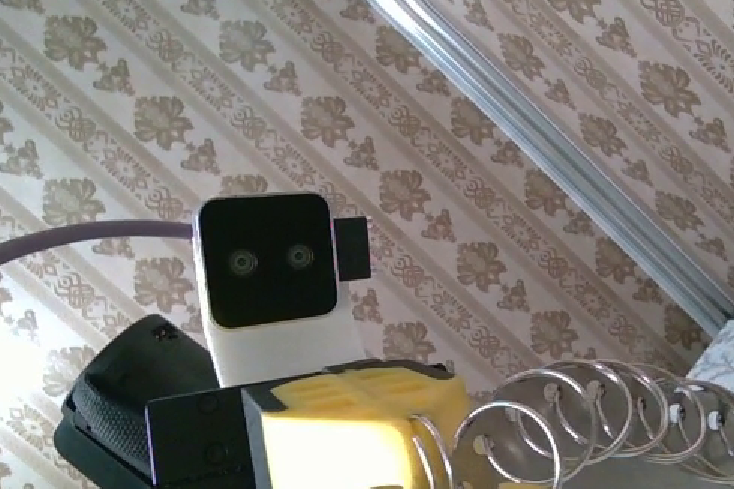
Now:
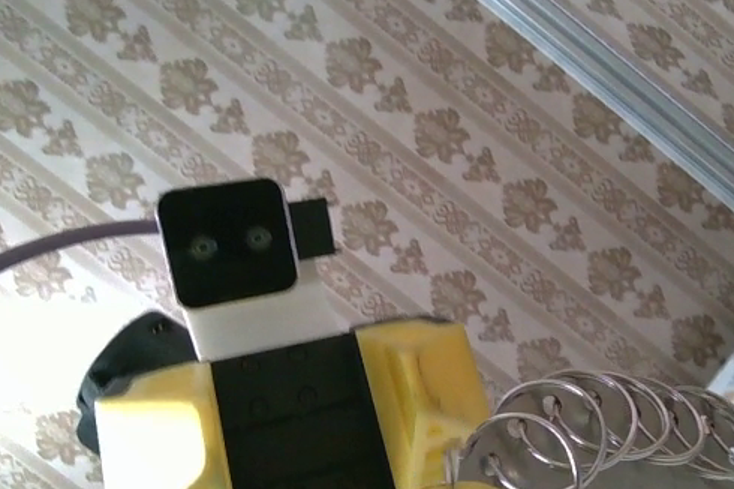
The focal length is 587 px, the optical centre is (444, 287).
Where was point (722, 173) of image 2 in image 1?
[652, 250]
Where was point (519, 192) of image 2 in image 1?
[472, 253]
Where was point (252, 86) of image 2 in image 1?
[227, 129]
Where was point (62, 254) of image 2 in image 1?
[4, 274]
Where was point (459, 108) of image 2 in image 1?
[422, 171]
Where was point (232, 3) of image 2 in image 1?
[216, 51]
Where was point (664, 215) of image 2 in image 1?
[600, 284]
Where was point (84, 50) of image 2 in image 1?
[58, 75]
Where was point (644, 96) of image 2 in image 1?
[588, 177]
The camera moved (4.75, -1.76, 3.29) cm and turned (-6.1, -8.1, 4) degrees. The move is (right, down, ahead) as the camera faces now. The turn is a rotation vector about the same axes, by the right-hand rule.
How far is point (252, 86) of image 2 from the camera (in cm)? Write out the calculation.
Same point in image 1: (227, 129)
Lens distortion: small
Without the rotation = (227, 129) rotated by (6.1, 8.1, -4) degrees = (299, 81)
Shift in x = 299 - 252 = 47 px
Pixels from centre = 299 - 444 = -145 px
Depth = (focal length * move right - pixels from centre * move ahead) / shift = (587 * 4.75 - (-145) * 3.29) / 47 = (2788.25 - (-477.05)) / 47 = 3265.3 / 47 = 69.5 cm
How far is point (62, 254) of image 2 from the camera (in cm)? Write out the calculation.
Same point in image 1: (4, 274)
Lens distortion: small
Without the rotation = (4, 274) rotated by (6.1, 8.1, -4) degrees = (118, 241)
Shift in x = 118 - 62 = 56 px
Pixels from centre = 118 - 444 = -326 px
Depth = (focal length * move right - pixels from centre * move ahead) / shift = (587 * 4.75 - (-326) * 3.29) / 56 = (2788.25 - (-1072.54)) / 56 = 3860.79 / 56 = 68.9 cm
